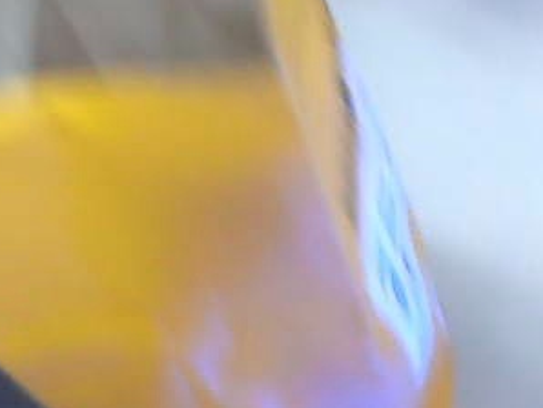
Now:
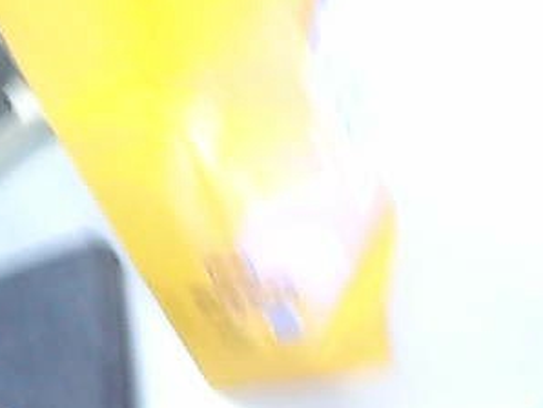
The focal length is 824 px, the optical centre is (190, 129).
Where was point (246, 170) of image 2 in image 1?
[274, 401]
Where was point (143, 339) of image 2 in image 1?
out of view
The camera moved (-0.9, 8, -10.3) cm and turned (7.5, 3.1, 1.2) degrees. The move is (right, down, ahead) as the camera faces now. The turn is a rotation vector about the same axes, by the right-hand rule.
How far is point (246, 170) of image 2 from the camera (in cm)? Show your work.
Match in image 1: (274, 401)
Lens distortion: small
Without the rotation = (274, 401) rotated by (-7.5, -3.1, -1.2) degrees = (240, 524)
Parallax in y = 524 - 170 = 354 px
Pixels from centre = 524 - 129 = 395 px
Depth = (focal length * move down - pixels from centre * move ahead) / parallax = (824 * 8 - 395 * (-10.3)) / 354 = (6592 - (-4068.5)) / 354 = 10660.5 / 354 = 30.1 cm
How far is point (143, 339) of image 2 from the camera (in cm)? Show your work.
Match in image 1: out of view, so can't triangulate
Estimated depth: about 47.8 cm
